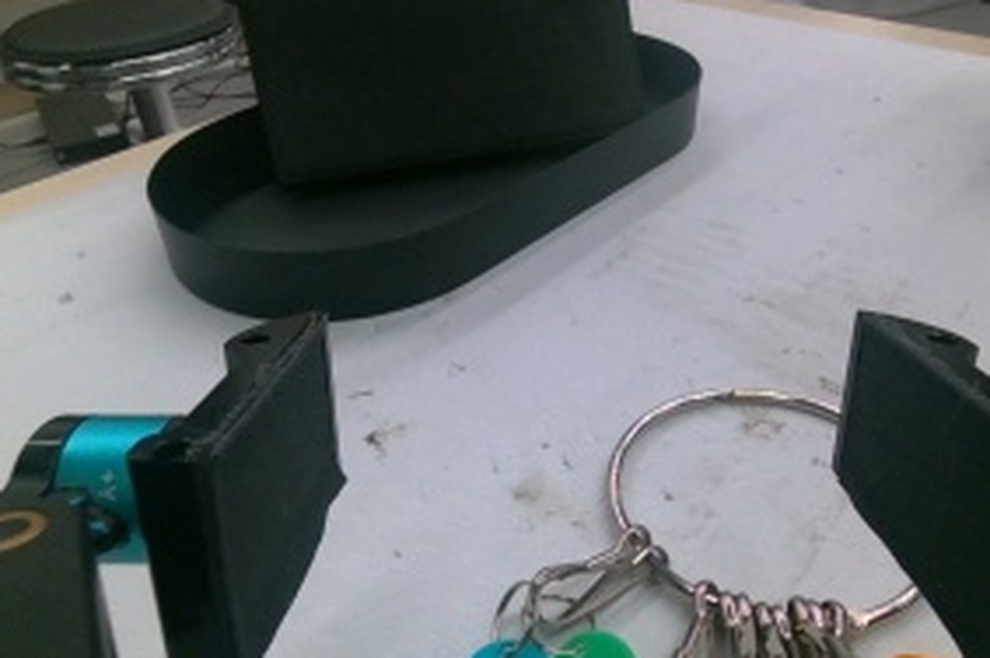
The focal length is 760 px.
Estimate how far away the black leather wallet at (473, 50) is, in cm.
37.0
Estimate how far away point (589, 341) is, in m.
0.267
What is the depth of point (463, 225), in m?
0.282
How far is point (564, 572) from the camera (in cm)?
17.8
